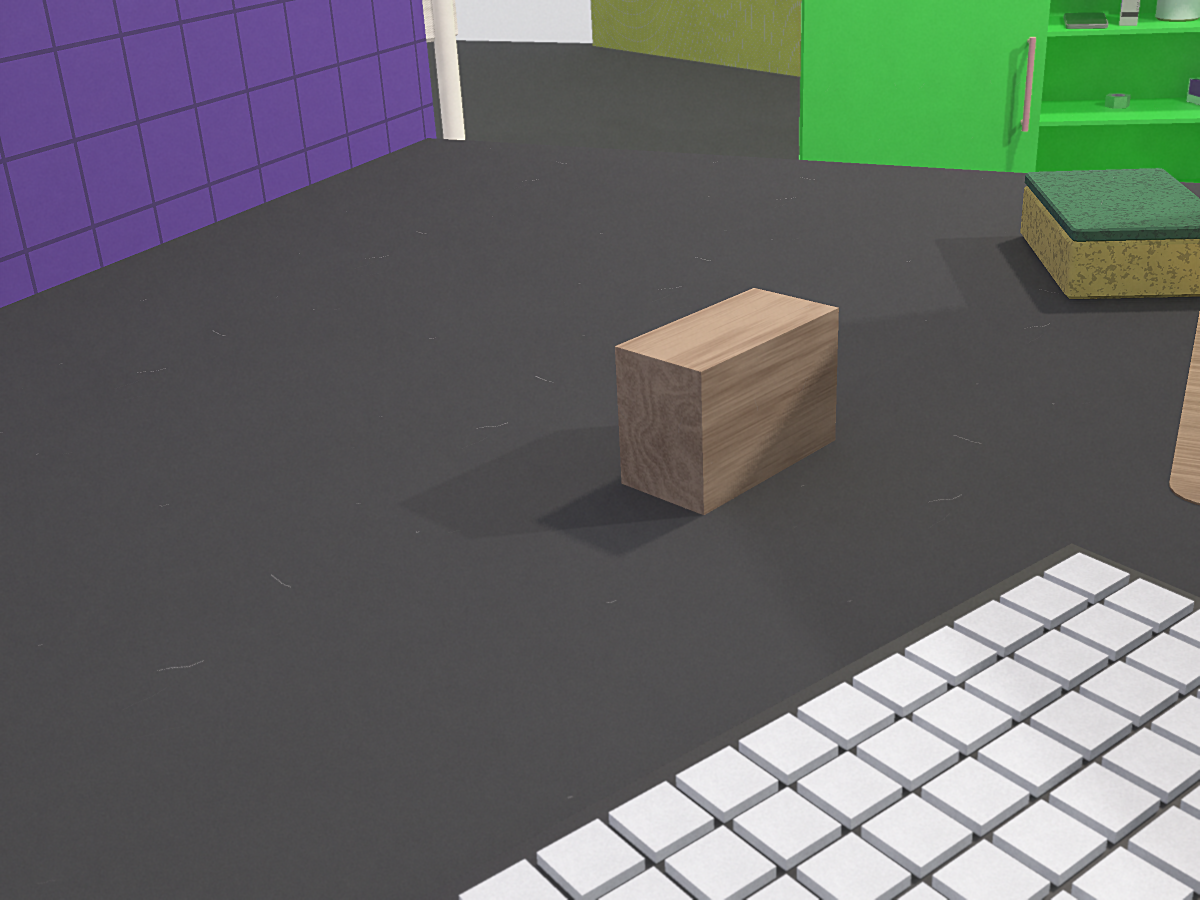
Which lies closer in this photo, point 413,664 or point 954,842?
point 954,842

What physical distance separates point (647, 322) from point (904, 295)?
0.12m

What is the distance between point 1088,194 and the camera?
0.65 meters

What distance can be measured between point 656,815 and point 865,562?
15.0cm

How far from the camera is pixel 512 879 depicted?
0.893 feet

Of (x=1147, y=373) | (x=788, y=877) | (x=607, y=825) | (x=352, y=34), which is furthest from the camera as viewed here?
(x=352, y=34)

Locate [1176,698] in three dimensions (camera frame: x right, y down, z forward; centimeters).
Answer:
(13.8, 5.9, 31.9)

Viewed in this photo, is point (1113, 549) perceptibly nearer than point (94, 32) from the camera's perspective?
Yes

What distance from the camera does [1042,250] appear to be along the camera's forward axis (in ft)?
2.16

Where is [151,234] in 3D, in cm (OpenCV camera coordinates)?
(-25.9, -12.5, 77.3)

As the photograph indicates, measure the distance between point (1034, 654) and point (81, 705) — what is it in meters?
0.25

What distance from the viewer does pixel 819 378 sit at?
47.4 centimetres

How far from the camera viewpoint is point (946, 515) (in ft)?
1.43

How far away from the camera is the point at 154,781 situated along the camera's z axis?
333 mm

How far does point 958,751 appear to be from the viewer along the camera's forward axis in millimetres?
302

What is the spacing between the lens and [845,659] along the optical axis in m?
0.37

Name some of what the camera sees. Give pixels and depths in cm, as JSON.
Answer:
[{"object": "block", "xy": [726, 397], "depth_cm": 43.7}]

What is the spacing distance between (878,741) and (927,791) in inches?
0.75
